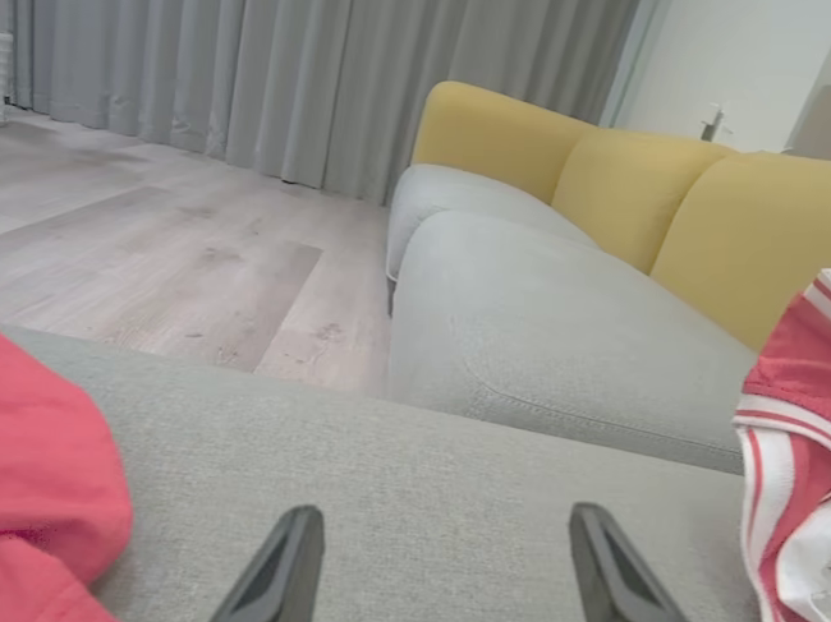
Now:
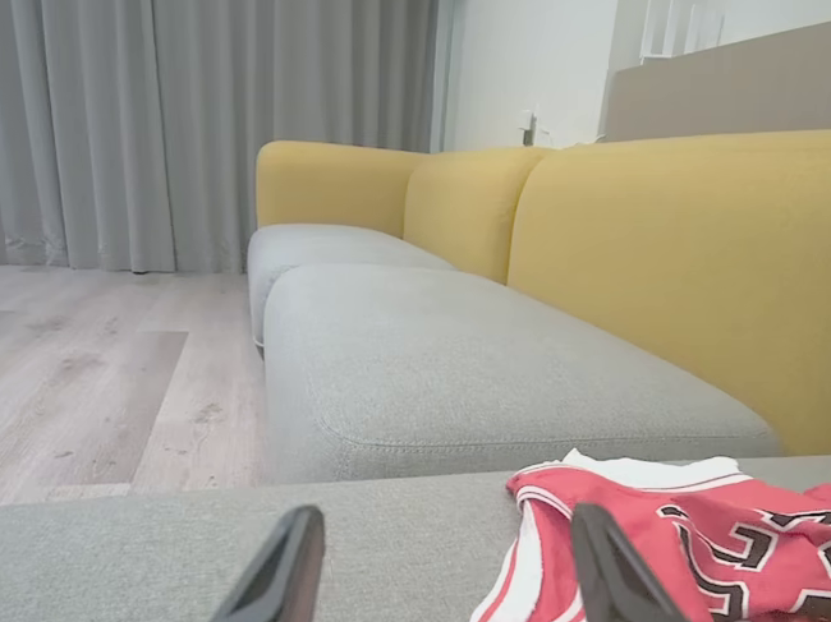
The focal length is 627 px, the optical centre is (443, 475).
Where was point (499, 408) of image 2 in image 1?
[637, 394]
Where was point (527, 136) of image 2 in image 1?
[708, 130]
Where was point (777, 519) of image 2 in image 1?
moved
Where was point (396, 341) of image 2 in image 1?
[545, 305]
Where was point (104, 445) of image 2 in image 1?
[230, 336]
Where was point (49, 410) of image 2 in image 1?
[186, 291]
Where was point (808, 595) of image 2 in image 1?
moved
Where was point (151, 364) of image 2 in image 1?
[284, 272]
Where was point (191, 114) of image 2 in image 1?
[375, 36]
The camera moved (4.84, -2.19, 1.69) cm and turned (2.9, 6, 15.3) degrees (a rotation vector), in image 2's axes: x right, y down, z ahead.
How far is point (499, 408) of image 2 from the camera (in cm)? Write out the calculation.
Match in image 1: (637, 394)
Lens distortion: small
With the camera's turn undone = (637, 394) rotated by (-2.9, -6, -15.3) degrees = (544, 389)
Disparity in x = 544 - 499 = 45 px
Pixels from centre = 544 - 443 = 101 px
Depth = (focal length × move right - pixels from centre × move ahead) / disparity = (627 × 4.84 - 101 × 1.69) / 45 = (3034.68 - 170.69) / 45 = 2863.99 / 45 = 63.6 cm
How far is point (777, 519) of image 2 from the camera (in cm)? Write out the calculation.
Match in image 1: it moved, so can't triangulate
Depth by eye ≈ 28.3 cm
